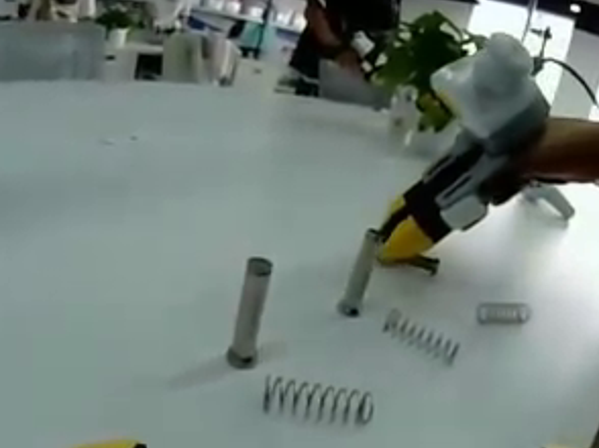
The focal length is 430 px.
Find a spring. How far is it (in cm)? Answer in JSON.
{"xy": [318, 400], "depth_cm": 20.6}
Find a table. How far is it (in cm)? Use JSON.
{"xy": [74, 216], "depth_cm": 29.3}
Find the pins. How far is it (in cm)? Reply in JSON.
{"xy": [249, 312], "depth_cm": 19.9}
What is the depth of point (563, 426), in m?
0.230
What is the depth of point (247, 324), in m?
0.202
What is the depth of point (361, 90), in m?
1.496
